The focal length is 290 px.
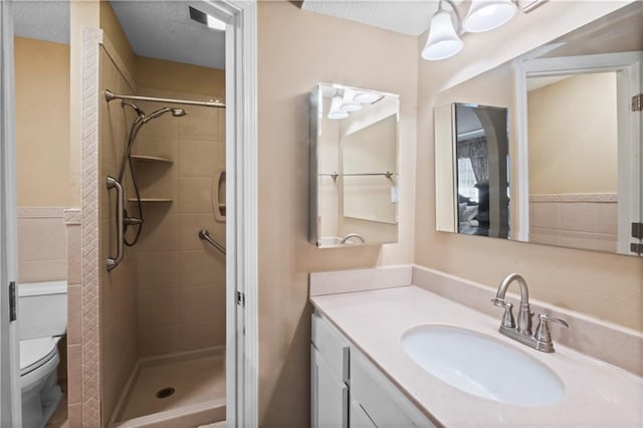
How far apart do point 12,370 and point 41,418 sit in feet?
4.21

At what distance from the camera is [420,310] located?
1.13 m

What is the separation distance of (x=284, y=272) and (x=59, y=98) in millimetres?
1895

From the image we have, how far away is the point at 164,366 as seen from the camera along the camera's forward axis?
86.0 inches

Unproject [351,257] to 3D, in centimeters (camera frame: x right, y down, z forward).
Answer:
(14, 21, 138)

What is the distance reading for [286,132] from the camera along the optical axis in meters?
1.28

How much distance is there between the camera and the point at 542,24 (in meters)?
0.93

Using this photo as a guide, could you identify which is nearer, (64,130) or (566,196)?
(566,196)

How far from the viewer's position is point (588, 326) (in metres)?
0.80

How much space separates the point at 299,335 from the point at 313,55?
1276mm

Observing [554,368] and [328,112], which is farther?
[328,112]

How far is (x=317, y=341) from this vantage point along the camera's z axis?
1.20 meters

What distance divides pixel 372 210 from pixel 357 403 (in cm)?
77

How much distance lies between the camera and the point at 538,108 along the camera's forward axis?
0.92 meters

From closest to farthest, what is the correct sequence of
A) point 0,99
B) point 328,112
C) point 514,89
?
point 0,99
point 514,89
point 328,112

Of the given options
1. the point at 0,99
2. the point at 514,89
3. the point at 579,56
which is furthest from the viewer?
the point at 514,89

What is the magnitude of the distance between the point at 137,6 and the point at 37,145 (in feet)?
3.55

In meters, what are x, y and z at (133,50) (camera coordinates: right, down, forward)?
(-1.34, -1.16, 2.04)

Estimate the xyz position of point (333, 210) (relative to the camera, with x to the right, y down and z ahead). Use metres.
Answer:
(0.05, -0.02, 1.26)

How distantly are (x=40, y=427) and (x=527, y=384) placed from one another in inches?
89.3

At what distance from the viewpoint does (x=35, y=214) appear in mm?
1790

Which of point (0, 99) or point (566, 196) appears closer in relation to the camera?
point (0, 99)

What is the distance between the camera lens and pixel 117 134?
174cm
